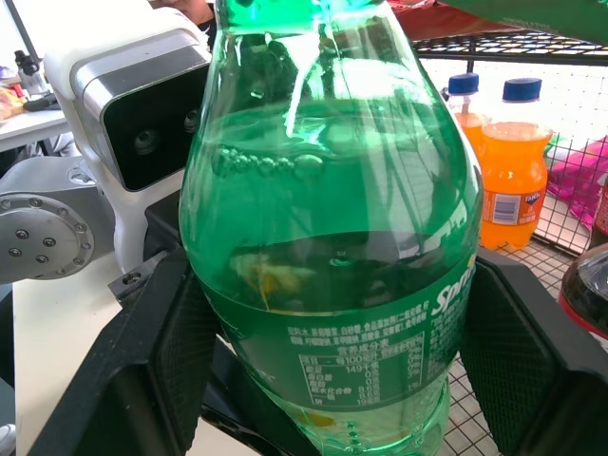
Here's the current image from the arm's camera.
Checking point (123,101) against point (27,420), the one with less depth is point (123,101).
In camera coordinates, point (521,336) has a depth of 6 centimetres.
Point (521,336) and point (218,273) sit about 5 centimetres from each other.
